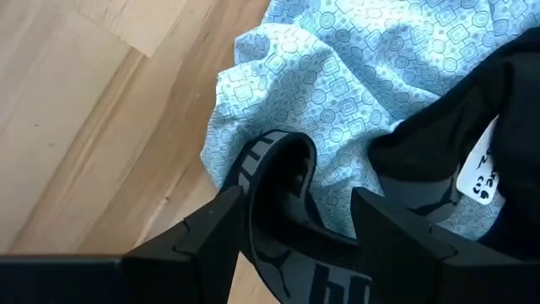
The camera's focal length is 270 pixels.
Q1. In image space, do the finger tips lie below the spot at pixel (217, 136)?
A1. Yes

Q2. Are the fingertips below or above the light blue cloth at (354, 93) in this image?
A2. Below

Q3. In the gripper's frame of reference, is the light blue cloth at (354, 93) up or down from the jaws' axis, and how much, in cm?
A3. 3.8 centimeters up

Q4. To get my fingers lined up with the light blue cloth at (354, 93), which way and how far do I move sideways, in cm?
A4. 3.0 centimeters right

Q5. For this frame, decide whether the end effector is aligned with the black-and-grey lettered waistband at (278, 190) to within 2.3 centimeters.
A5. Yes

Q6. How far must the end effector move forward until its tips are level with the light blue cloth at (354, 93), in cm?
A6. Approximately 3.8 centimeters

